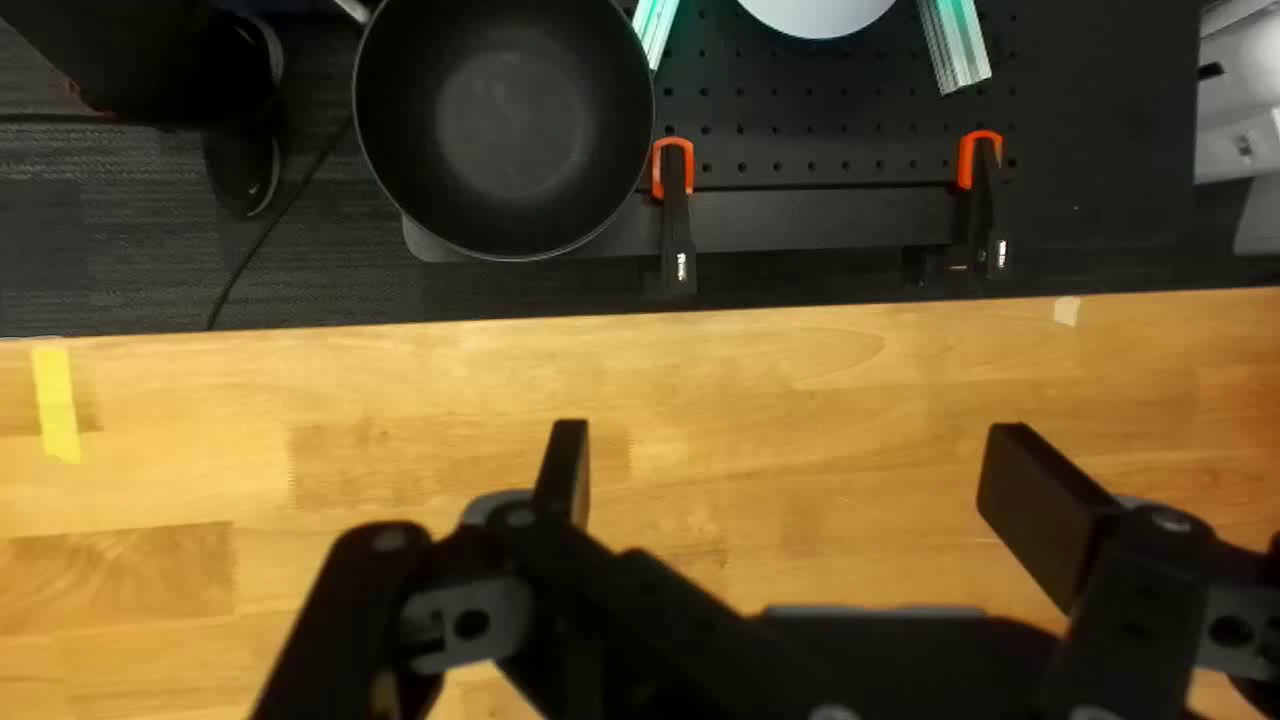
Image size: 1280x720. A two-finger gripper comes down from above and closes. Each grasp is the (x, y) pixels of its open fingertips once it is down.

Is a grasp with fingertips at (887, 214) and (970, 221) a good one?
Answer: No

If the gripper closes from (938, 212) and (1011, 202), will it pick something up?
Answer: Yes

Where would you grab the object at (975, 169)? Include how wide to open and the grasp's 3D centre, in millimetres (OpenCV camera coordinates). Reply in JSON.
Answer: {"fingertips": [[933, 208], [1015, 207]], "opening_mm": 66, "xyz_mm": [251, -117, 553]}

